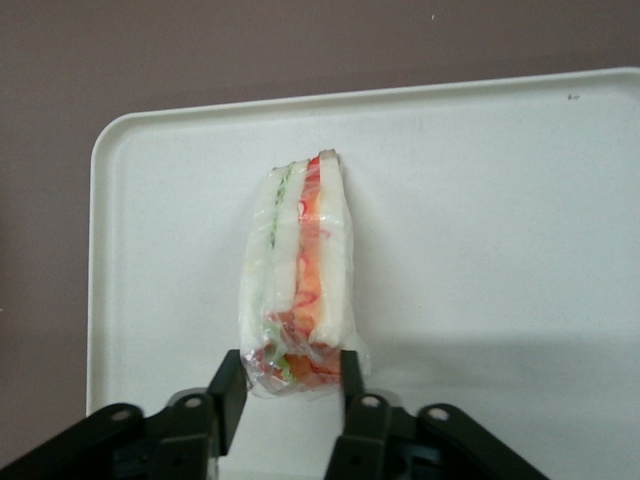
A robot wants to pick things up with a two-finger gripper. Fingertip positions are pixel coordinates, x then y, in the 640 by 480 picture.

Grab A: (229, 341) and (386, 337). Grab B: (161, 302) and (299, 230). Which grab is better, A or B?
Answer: A

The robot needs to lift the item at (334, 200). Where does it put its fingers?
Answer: [[223, 295], [378, 255]]

